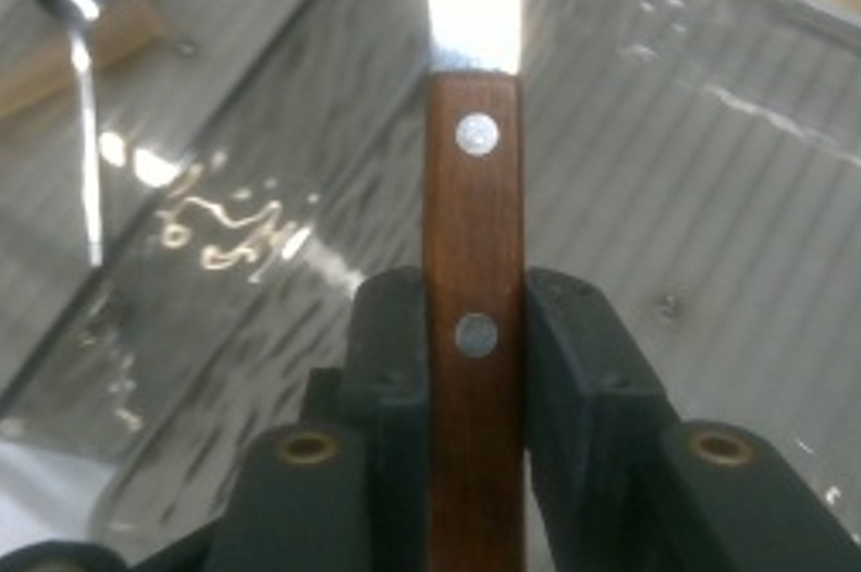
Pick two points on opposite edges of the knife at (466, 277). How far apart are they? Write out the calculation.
Actual size ≈ 1.1 cm
Edges: (427, 277), (522, 277)
Size in pixels = 522 − 427 = 95 px
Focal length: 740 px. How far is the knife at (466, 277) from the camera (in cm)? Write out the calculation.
Depth = focal length × actual size / size in pixels = 740 × 1.1 / 95 = 8.6 cm
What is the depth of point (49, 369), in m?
0.154
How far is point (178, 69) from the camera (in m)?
0.263
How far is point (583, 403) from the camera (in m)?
0.068
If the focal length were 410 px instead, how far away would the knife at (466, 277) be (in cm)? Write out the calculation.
Depth = focal length × actual size / size in pixels = 410 × 1.1 / 95 = 4.7 cm
